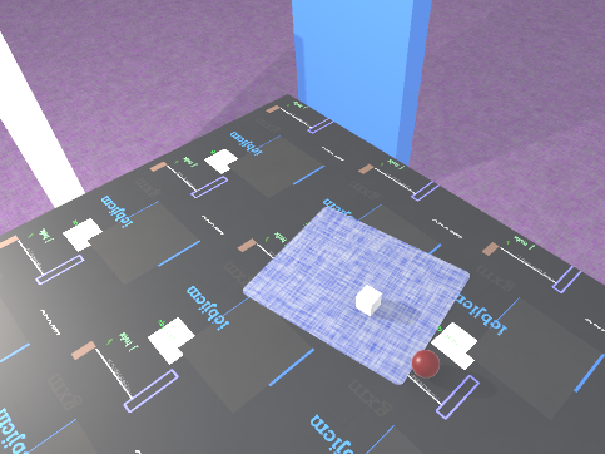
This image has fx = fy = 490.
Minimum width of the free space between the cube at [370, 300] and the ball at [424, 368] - 3.9 inches
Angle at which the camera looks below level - 46°
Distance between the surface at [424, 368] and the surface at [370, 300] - 5.4 inches
